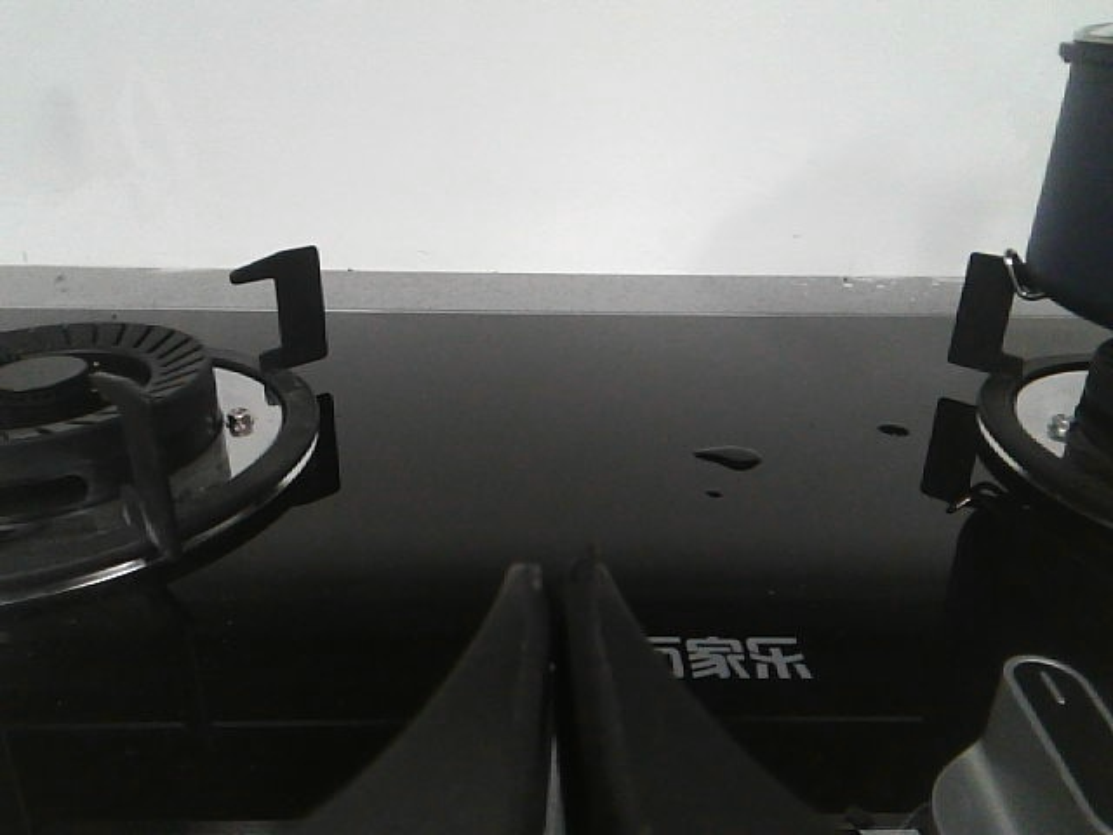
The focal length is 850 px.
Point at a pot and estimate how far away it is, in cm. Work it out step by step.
Location: (1080, 164)
Edge pixels: (1066, 42), (1066, 308)
Size in the image = 308 - 42 = 266 px
Actual size: about 9.0 cm
Distance from the camera = focal length * actual size / size in the image = 850 * 9.0 / 266 = 28.8 cm
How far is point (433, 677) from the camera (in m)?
0.218
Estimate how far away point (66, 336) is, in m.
0.338
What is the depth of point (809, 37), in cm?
51.3
